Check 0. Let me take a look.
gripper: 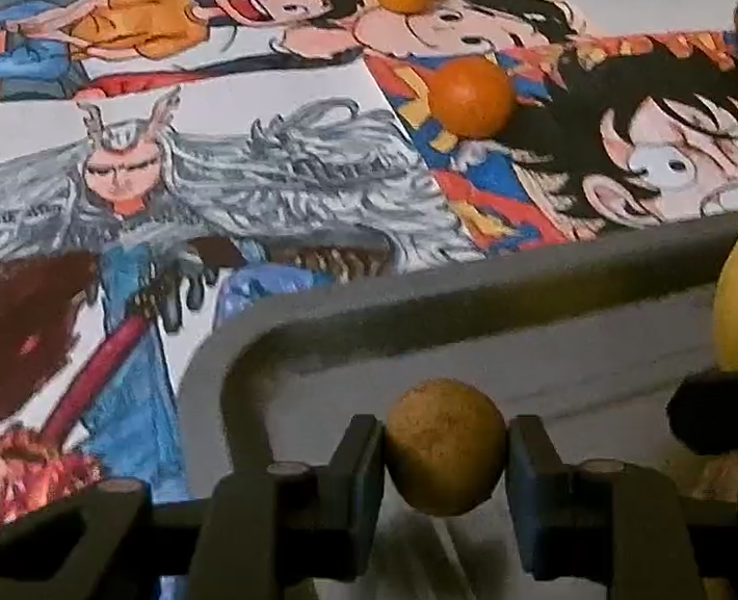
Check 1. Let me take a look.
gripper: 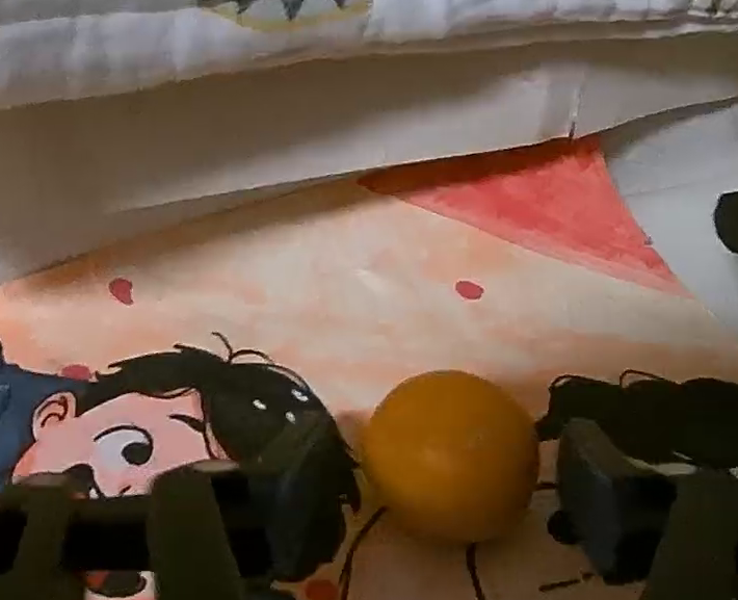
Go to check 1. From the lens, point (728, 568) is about 7 cm away.
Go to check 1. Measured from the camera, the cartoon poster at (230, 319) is 20 cm away.
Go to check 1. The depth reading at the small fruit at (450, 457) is 14 cm.
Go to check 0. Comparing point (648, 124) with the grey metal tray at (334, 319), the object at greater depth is point (648, 124).
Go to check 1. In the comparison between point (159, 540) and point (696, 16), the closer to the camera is point (159, 540).
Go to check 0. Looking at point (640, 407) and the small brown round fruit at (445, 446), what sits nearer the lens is the small brown round fruit at (445, 446).
